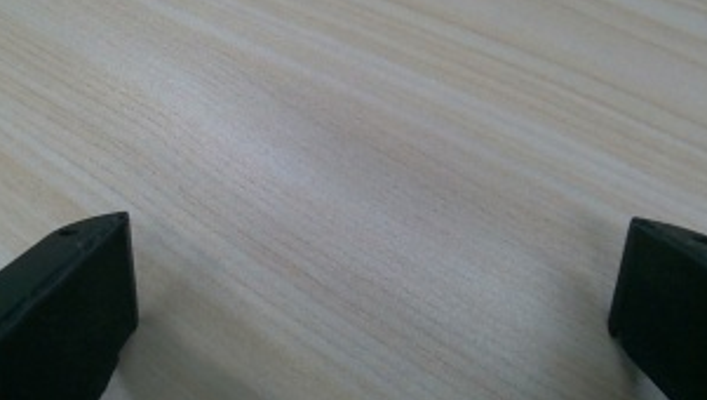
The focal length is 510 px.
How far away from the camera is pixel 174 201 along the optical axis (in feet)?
0.358

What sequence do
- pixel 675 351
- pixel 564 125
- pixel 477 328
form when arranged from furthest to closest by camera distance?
pixel 564 125, pixel 477 328, pixel 675 351

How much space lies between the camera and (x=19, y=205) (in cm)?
10.6

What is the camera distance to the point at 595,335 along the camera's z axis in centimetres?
10.2

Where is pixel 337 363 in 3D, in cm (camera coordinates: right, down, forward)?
(-0.3, 3.1, 9.6)

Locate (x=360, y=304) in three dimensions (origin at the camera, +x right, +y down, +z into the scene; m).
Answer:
(0.001, 0.021, 0.102)

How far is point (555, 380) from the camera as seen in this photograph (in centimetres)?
9.8

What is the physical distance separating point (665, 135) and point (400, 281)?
0.242 ft

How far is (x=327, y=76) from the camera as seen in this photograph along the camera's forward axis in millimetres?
127

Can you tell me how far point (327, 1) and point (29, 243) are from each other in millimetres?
95

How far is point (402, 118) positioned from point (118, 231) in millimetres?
72

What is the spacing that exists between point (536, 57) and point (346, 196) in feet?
0.207

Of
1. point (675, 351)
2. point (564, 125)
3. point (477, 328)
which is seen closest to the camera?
point (675, 351)

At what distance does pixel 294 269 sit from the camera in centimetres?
10.4

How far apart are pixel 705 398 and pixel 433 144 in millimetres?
68

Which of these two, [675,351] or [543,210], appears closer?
[675,351]

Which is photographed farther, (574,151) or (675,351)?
(574,151)

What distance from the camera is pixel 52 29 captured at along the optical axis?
0.421 feet

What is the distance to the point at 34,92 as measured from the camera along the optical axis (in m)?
0.119

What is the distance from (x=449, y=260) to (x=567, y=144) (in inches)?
1.63

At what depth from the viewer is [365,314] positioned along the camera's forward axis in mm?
101

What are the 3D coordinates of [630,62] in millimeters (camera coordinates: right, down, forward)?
(70, -35, 133)

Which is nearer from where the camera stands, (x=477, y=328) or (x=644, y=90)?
(x=477, y=328)
